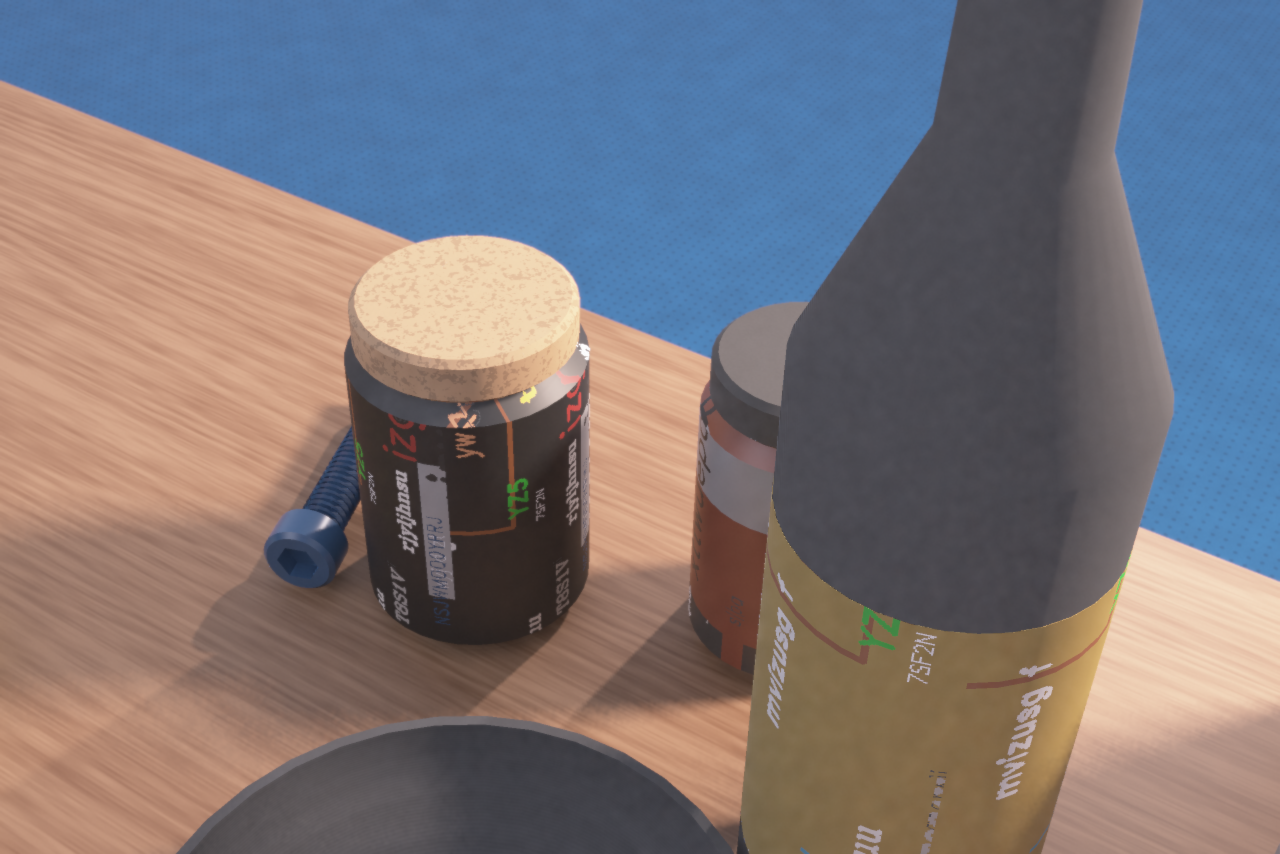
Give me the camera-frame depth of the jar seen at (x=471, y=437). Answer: 17.4 in.
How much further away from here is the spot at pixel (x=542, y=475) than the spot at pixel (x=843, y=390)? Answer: 6.6 in.
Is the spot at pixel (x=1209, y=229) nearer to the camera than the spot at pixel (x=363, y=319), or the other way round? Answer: The spot at pixel (x=363, y=319).
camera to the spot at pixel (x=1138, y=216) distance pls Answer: 96.9 in.
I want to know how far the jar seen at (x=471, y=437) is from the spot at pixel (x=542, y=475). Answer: 1.2 in.
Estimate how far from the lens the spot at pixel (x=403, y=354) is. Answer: 17.1 in.
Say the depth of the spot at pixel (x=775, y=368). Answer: 17.4 in.
